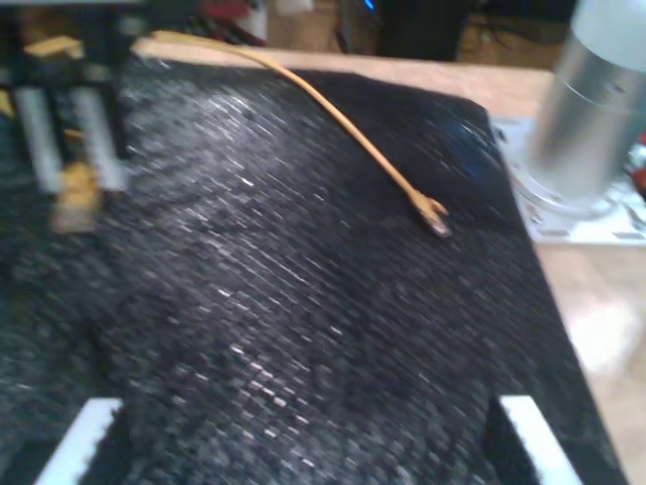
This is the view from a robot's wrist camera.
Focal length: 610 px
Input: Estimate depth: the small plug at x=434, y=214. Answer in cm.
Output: Approximately 46.1 centimeters
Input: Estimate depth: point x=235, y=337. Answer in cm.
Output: Approximately 38.0 centimeters
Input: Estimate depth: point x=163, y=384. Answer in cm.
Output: Approximately 35.7 centimeters
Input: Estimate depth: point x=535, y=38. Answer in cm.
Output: Approximately 232.8 centimeters
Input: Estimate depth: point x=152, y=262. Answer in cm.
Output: Approximately 41.6 centimeters
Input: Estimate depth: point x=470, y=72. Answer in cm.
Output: Approximately 75.7 centimeters
